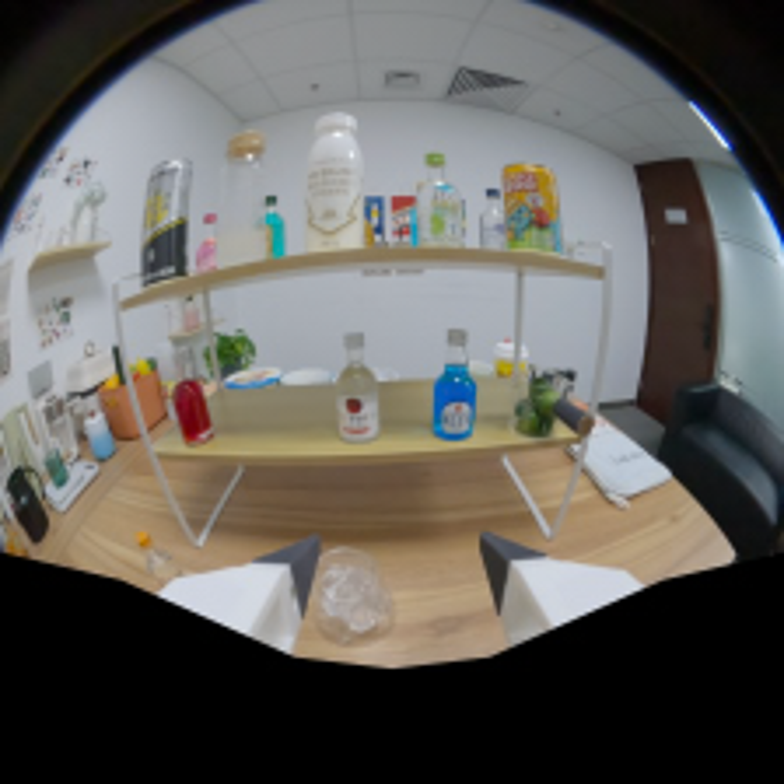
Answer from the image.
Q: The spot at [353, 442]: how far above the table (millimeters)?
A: 163 millimeters
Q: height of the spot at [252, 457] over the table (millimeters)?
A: 158 millimeters
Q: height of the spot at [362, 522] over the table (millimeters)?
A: 0 millimeters
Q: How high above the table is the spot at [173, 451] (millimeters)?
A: 160 millimeters
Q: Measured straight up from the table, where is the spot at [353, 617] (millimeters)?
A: 47 millimeters
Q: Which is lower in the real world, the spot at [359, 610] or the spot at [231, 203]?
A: the spot at [359, 610]
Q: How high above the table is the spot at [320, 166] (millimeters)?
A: 413 millimeters
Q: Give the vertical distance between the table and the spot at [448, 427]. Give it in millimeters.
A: 177 millimeters
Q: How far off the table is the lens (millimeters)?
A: 307 millimeters
